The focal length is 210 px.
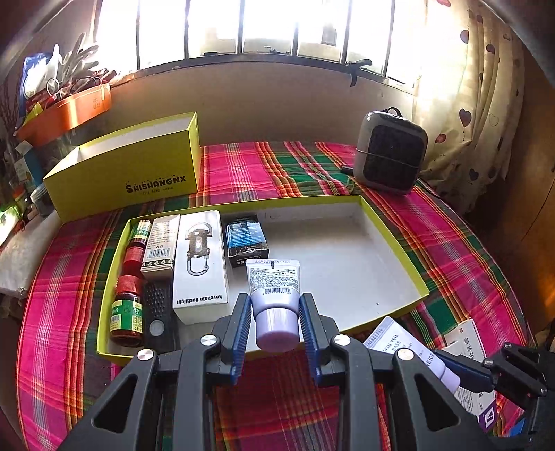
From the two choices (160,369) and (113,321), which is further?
(113,321)

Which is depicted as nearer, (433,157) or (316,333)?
(316,333)

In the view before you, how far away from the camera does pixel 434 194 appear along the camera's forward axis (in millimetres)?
361

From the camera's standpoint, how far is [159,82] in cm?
36.7

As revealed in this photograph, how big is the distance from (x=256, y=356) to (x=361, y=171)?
30.7cm

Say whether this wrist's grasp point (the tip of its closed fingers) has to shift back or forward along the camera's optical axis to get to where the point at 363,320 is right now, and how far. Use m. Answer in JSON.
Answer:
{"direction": "forward", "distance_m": 0.038}

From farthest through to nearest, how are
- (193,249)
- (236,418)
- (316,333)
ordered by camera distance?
(193,249) → (236,418) → (316,333)

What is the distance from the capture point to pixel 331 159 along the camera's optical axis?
406 mm

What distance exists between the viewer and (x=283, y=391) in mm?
128

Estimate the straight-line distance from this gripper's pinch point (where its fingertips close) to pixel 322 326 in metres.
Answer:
0.05

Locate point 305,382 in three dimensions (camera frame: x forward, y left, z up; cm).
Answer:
(13.4, -2.2, -10.3)

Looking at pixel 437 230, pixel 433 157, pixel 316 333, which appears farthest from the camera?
pixel 433 157

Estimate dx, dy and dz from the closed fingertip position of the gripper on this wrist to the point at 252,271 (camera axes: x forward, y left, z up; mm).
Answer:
(4, 14, 17)

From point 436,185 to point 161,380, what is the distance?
80.0 cm

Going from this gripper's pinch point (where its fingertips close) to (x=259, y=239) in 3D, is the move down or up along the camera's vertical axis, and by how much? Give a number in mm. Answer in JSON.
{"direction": "up", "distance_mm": 39}

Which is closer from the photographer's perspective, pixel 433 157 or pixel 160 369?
pixel 160 369

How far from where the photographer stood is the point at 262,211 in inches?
9.18

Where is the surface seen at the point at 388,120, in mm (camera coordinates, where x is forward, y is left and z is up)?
(249, -171, 187)

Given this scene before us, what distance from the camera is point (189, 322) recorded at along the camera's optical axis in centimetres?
15.0

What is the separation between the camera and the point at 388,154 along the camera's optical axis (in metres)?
0.28

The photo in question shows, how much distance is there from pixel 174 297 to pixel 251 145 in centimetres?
38.0

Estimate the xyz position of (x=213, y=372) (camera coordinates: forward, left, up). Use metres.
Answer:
(0.066, 0.023, -0.047)

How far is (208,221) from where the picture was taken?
0.20 meters

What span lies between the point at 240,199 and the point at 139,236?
0.14m

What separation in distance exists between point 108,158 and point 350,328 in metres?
0.33

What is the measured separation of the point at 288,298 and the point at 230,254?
9.1 centimetres

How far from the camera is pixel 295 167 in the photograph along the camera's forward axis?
1.189ft
